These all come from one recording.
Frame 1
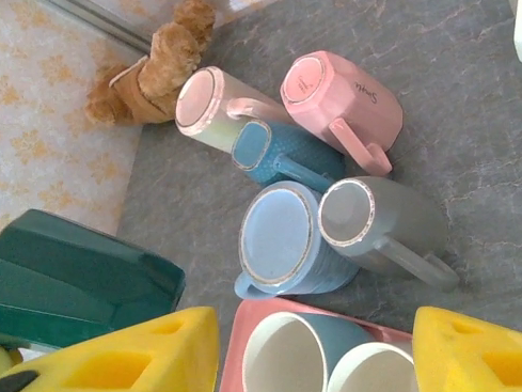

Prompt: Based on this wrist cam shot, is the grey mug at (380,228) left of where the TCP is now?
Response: No.

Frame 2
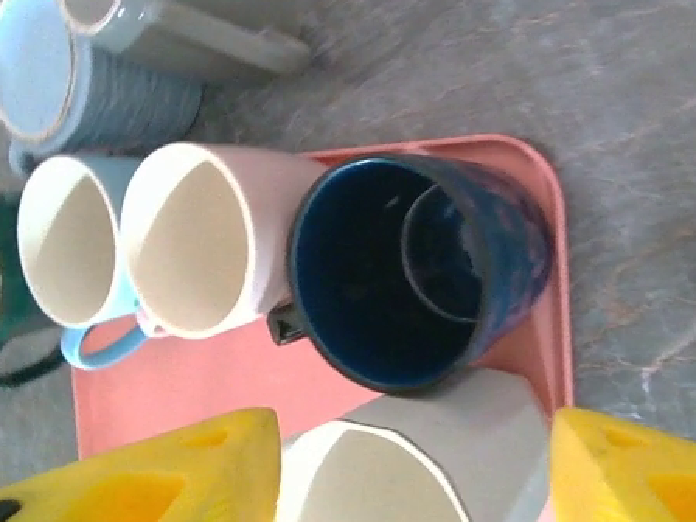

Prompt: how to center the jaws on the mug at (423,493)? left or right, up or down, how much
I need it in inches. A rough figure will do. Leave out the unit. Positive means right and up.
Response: (0, -5)

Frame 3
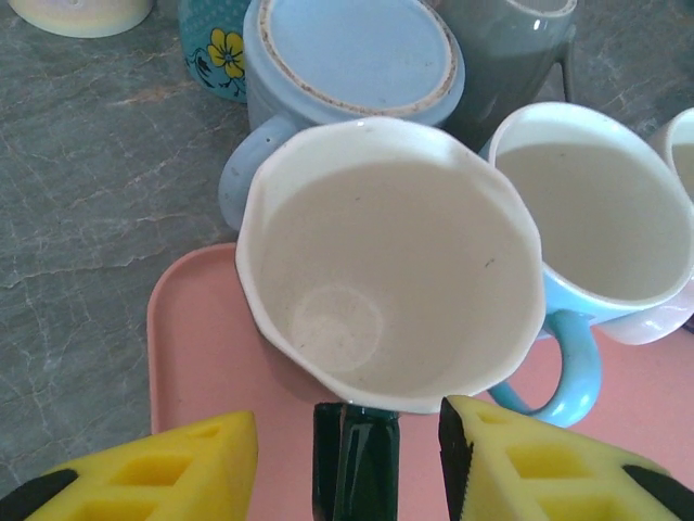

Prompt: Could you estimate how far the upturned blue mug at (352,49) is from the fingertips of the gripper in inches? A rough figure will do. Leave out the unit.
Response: 6

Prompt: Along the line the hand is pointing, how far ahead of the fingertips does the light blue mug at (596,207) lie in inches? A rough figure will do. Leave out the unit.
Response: 4

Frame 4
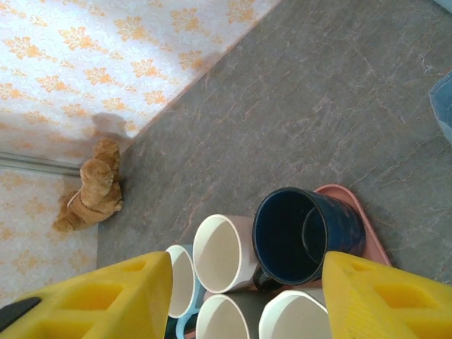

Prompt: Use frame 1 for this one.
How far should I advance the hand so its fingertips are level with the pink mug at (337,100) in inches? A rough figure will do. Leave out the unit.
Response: 11

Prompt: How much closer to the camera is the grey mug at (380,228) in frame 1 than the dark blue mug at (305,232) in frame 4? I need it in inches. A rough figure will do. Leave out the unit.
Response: 2

